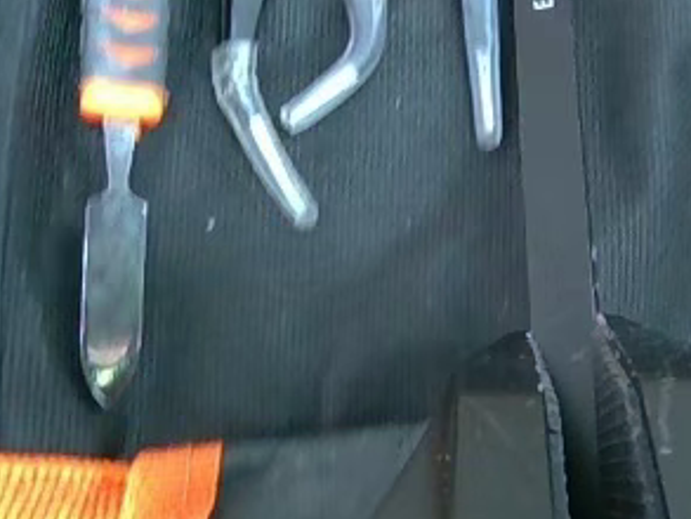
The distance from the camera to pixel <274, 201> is 12 cm.
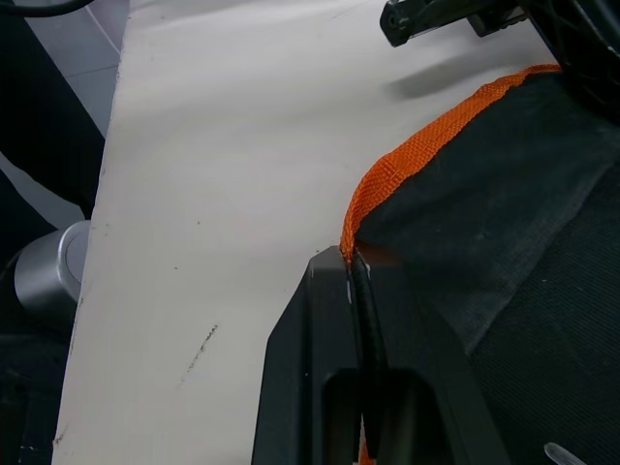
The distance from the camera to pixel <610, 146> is 11 cm.
